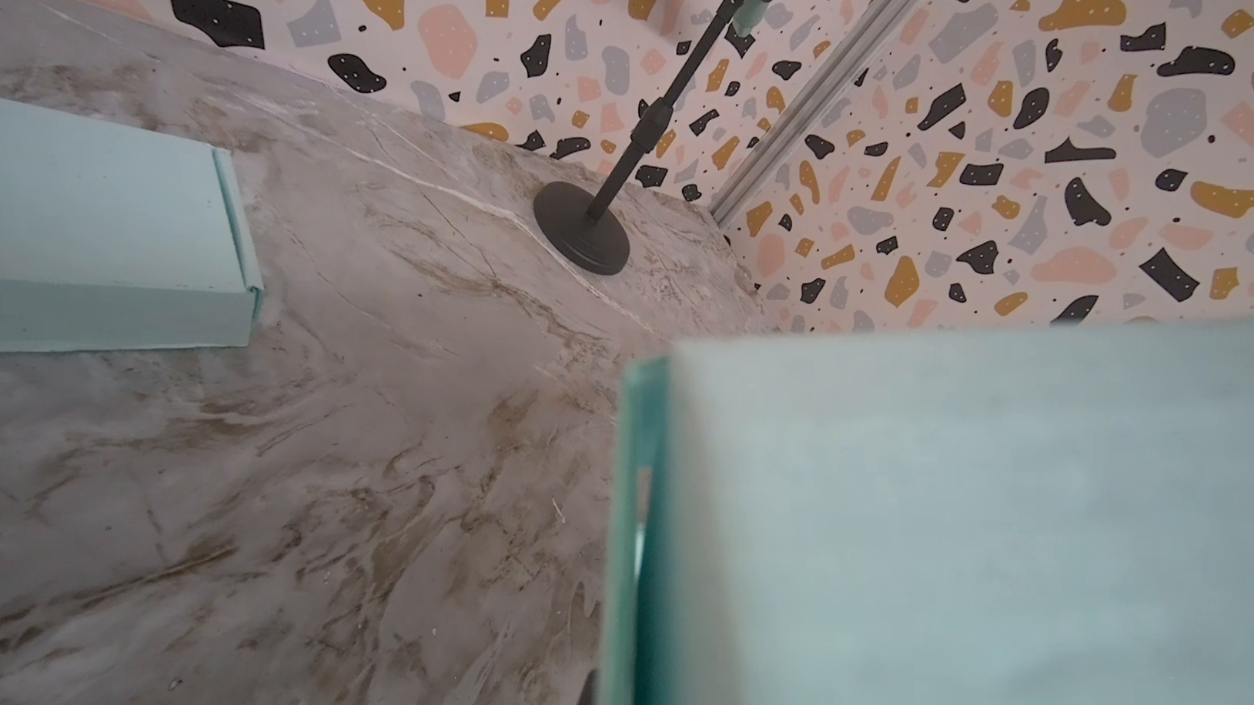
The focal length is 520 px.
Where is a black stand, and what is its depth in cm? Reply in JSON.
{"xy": [582, 229], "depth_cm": 53.9}
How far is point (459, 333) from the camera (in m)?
0.391
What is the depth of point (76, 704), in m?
0.190
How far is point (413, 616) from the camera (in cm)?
27.2
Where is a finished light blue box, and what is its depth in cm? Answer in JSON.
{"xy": [62, 241], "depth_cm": 22.7}
